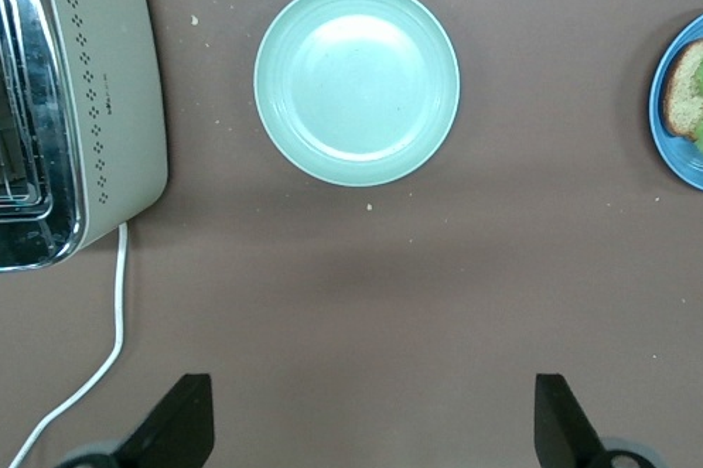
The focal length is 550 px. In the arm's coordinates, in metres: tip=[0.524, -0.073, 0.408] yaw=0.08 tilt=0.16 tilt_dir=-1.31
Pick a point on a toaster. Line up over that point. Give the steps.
Toaster: pixel (58, 108)
Going straight down, the gripper lands at: (387, 142)
Offset right in the image ≈ -0.220 m
Offset up in the image ≈ 0.062 m
Image right, in the arm's axes = (cos(yaw), sin(yaw)) = (cos(0.08), sin(0.08)) = (0.997, 0.080)
Image up, in the arm's axes = (-sin(yaw), cos(yaw)) = (-0.080, 0.997)
Move = offset right · image right + offset up · image up = -0.220 · (0.997, 0.080) + 0.062 · (-0.080, 0.997) = (-0.224, 0.044) m
Goal = tip + move = (0.524, -0.073) + (-0.224, 0.044) = (0.300, -0.029) m
Distance to move = √((-0.224)² + 0.044²) = 0.228 m
Lined up before the move (within 0.02 m)? 0.228 ≥ 0.02, so no
